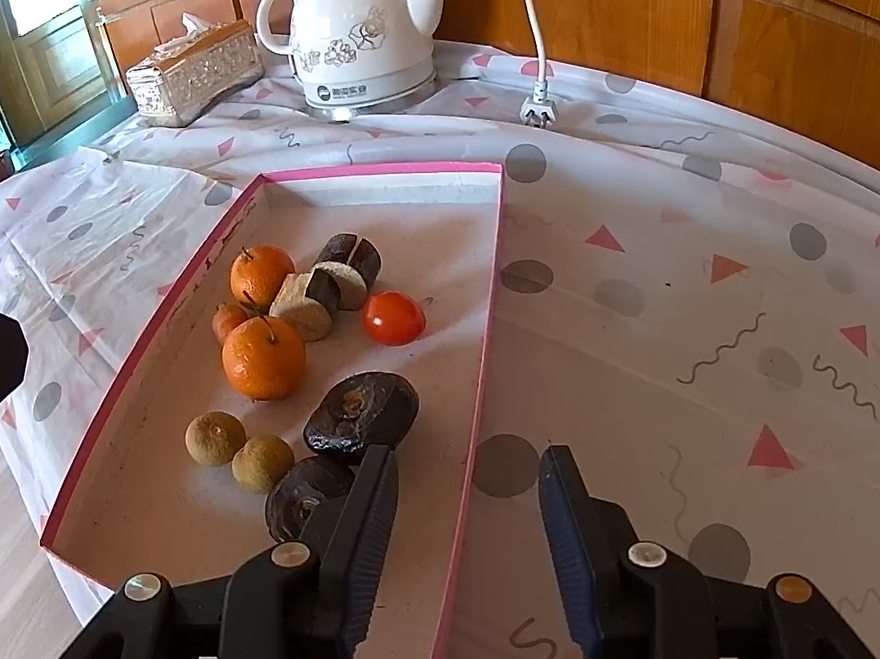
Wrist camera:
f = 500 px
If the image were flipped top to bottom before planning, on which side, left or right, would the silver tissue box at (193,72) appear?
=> left
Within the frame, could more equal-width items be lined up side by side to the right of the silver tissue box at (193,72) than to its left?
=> yes
